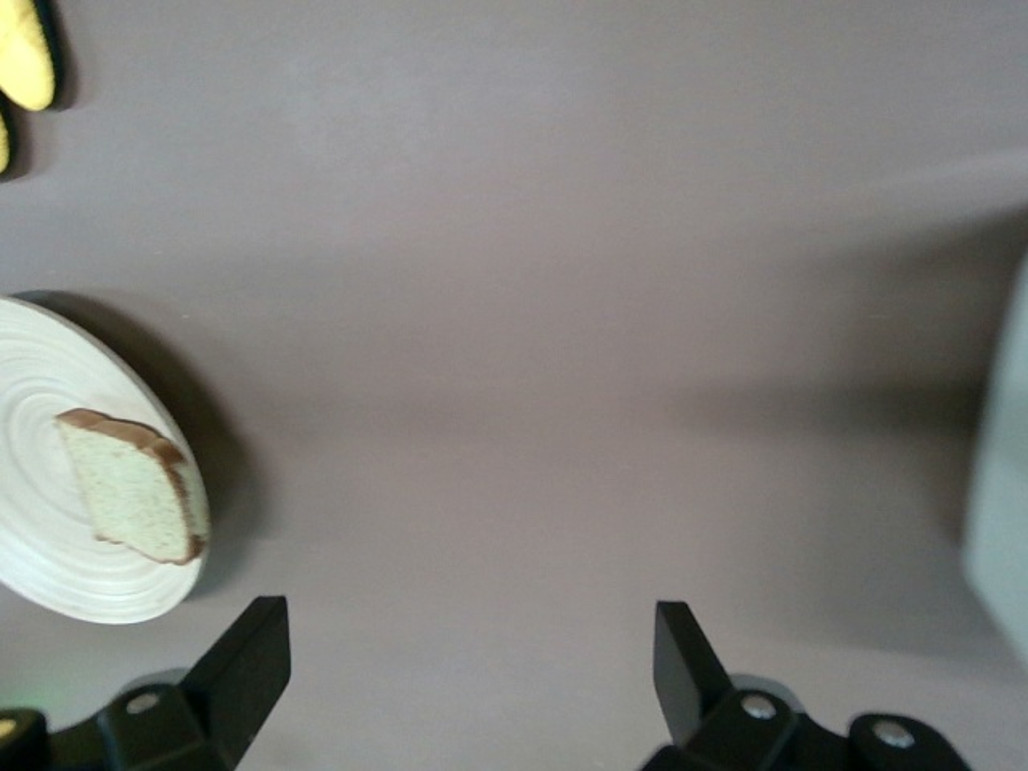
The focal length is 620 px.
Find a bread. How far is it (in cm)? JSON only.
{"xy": [140, 489], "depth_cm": 46.0}
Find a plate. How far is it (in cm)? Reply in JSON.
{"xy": [55, 368], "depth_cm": 47.9}
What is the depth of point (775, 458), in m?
0.391
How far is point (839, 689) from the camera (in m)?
0.442
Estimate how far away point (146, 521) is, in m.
0.471
